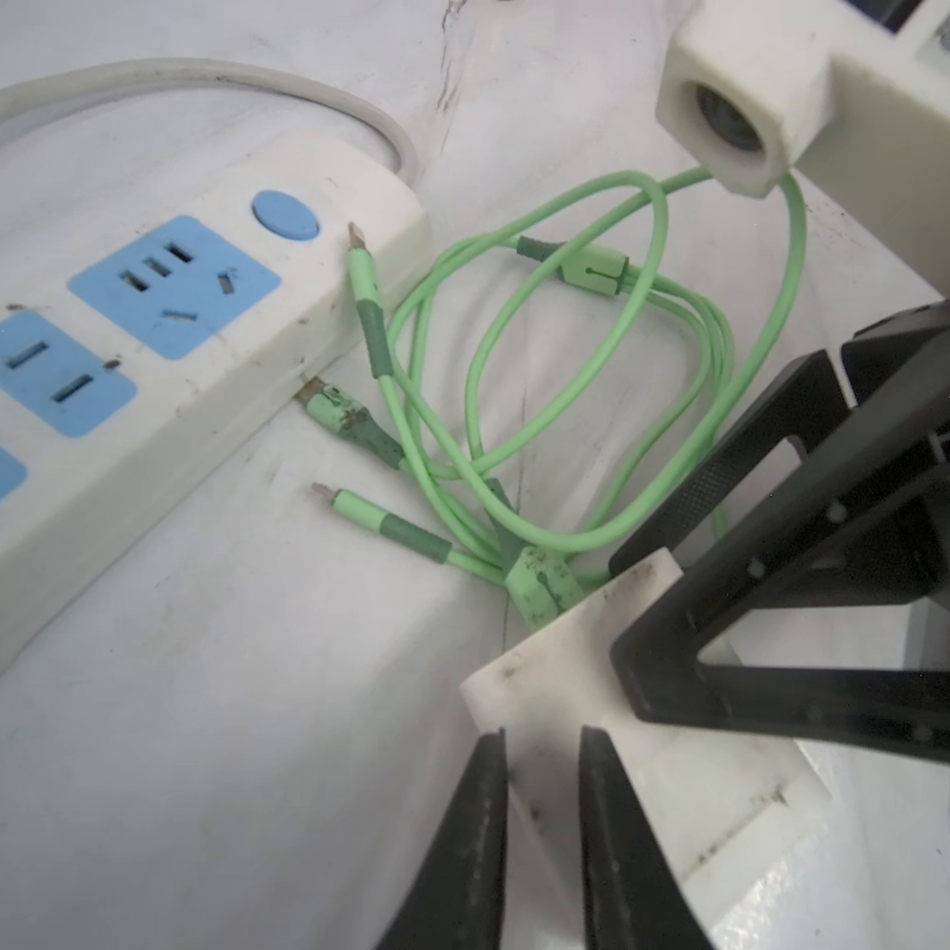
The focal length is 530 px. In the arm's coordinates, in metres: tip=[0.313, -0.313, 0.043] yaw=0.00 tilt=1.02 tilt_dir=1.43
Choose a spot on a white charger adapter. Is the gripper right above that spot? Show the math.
White charger adapter: pixel (684, 789)
Going straight down, the gripper lands at: (546, 765)
Offset right in the picture: about 0.025 m
Offset up in the picture: about -0.003 m
Picture right, in the arm's axes = (cos(yaw), sin(yaw)) = (cos(0.00), sin(0.00)) = (1.000, 0.000)
Picture up, in the arm's axes = (-sin(yaw), cos(yaw)) = (0.000, 1.000)
Move = offset right * picture right + offset up * picture up = 0.025 * (1.000, 0.000) + (-0.003) * (0.000, 1.000) = (0.025, -0.003) m
Goal = tip + move = (0.313, -0.313) + (0.025, -0.003) = (0.338, -0.316) m
Length of the move = sqrt(0.025^2 + (-0.003)^2) = 0.025 m
Lined up (within 0.02 m)? 0.025 >= 0.02, so no
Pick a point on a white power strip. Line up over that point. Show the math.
White power strip: pixel (124, 526)
Going straight down, the gripper lands at: (546, 765)
Offset right in the picture: about -0.091 m
Offset up in the picture: about 0.045 m
Picture right, in the arm's axes = (cos(yaw), sin(yaw)) = (cos(0.00), sin(0.00)) = (1.000, 0.000)
Picture up, in the arm's axes = (-sin(yaw), cos(yaw)) = (0.000, 1.000)
Move = offset right * picture right + offset up * picture up = -0.091 * (1.000, 0.000) + 0.045 * (0.000, 1.000) = (-0.091, 0.045) m
Goal = tip + move = (0.313, -0.313) + (-0.091, 0.045) = (0.222, -0.268) m
Length of the move = sqrt((-0.091)^2 + 0.045^2) = 0.102 m
Lined up already (within 0.02 m)? 0.102 >= 0.02, so no
